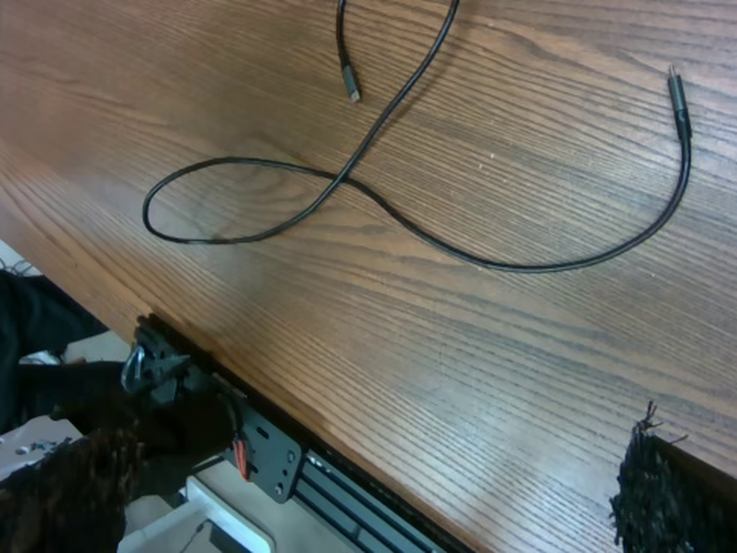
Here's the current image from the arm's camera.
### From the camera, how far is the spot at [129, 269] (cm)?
The range from the camera to the spot at [129, 269] is 58.7 cm.

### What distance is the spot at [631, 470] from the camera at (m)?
The spot at [631, 470] is at a depth of 0.092 m.

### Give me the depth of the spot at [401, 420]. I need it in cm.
The depth of the spot at [401, 420] is 41.3 cm.

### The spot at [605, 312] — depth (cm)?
The spot at [605, 312] appears at a camera distance of 31.9 cm.

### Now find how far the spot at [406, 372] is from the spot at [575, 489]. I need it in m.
The distance of the spot at [575, 489] from the spot at [406, 372] is about 0.148 m.

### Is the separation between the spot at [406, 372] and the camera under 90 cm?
yes

